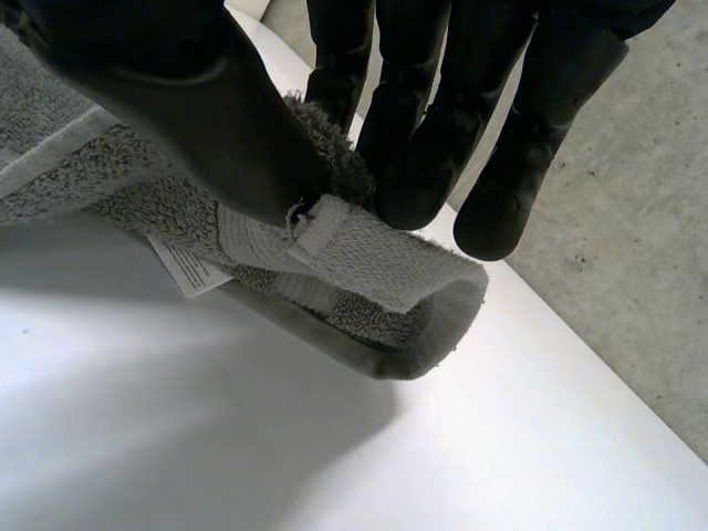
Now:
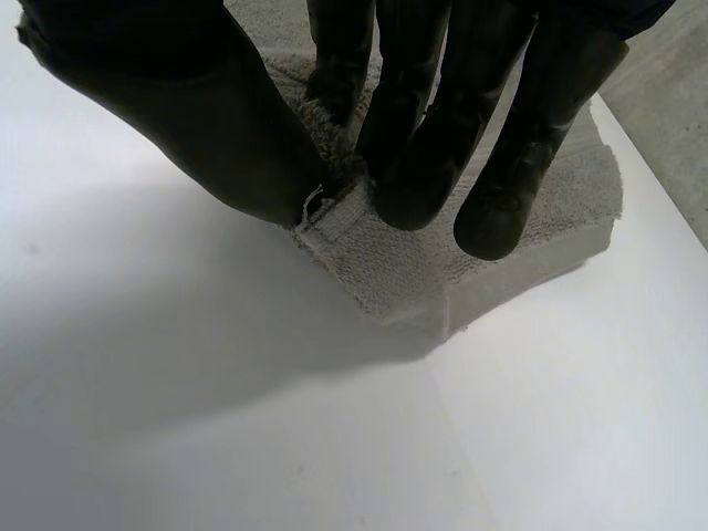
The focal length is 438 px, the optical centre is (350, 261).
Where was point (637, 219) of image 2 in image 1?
[500, 308]
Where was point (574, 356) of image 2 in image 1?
[474, 473]
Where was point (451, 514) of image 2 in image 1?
out of view
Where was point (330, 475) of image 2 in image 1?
out of view
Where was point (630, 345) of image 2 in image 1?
[521, 440]
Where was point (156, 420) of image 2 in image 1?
out of view
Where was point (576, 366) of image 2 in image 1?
[478, 484]
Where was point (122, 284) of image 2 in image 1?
out of view
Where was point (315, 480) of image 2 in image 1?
out of view
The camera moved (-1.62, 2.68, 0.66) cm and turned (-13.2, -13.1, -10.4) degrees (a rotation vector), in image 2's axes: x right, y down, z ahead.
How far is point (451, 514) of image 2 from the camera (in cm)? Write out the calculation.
Same point in image 1: out of view, so can't triangulate
Estimated depth ≈ 15.2 cm
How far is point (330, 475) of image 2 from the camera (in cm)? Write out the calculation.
Same point in image 1: out of view, so can't triangulate
Estimated depth ≈ 13.4 cm
